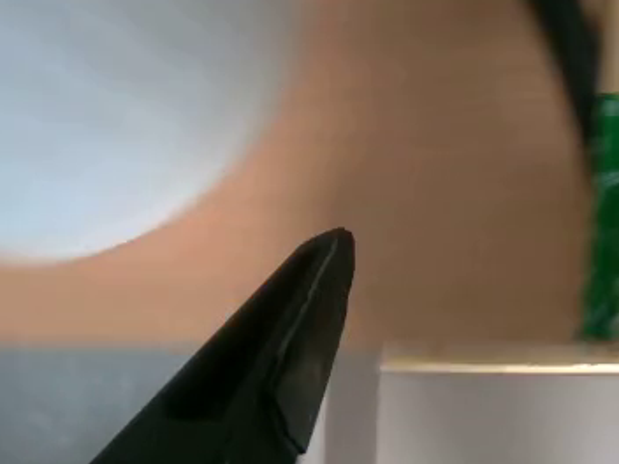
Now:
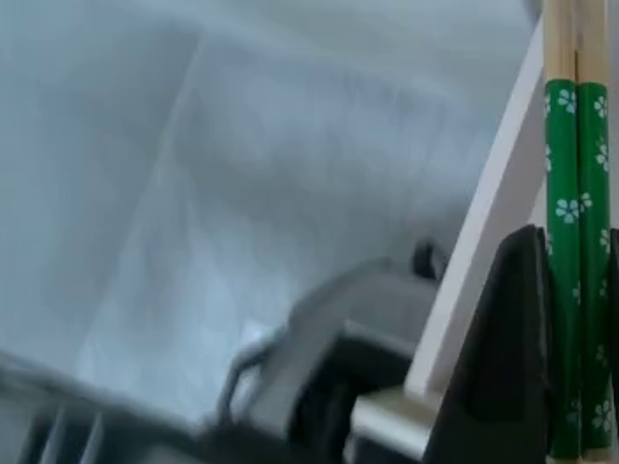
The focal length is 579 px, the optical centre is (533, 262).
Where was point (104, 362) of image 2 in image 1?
out of view
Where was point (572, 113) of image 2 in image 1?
moved
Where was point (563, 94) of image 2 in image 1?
moved
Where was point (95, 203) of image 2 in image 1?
out of view
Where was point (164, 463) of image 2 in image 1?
out of view
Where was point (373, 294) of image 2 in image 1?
out of view
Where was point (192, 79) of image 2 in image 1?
out of view
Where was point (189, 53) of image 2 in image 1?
out of view
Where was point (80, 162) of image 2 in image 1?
out of view
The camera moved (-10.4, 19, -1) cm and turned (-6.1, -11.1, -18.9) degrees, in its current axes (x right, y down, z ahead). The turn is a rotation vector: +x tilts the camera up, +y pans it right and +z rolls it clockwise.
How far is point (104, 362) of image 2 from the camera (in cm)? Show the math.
Same point in image 1: out of view, so can't triangulate
Estimated depth ≈ 123.7 cm
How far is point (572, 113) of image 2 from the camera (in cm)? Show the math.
Same point in image 1: it moved, so can't triangulate
Estimated depth ≈ 13.2 cm
